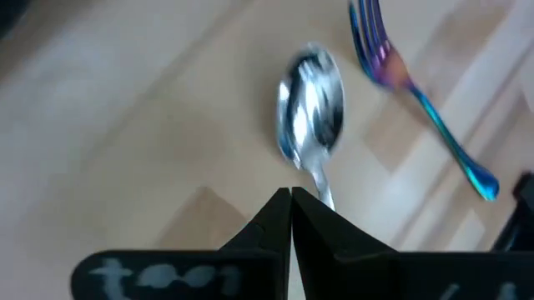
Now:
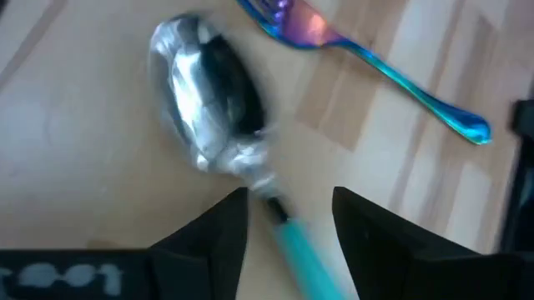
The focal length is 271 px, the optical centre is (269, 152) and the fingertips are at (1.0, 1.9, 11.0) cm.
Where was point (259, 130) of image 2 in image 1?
[330, 144]
